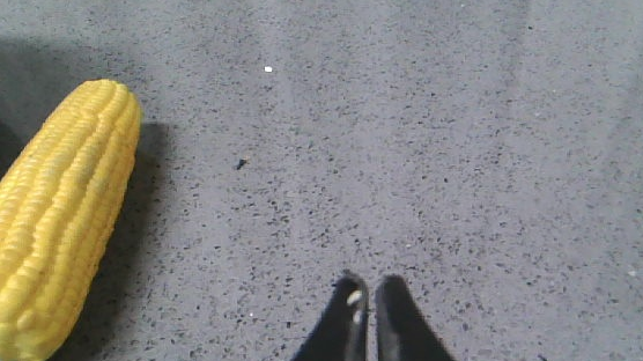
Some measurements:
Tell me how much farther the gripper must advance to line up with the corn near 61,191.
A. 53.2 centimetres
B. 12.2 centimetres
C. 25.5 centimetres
B.
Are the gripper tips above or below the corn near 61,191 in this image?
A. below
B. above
A.
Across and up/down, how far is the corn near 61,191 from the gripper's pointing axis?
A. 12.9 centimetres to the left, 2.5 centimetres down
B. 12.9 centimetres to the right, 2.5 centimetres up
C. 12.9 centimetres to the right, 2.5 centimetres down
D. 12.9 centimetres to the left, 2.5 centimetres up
A.
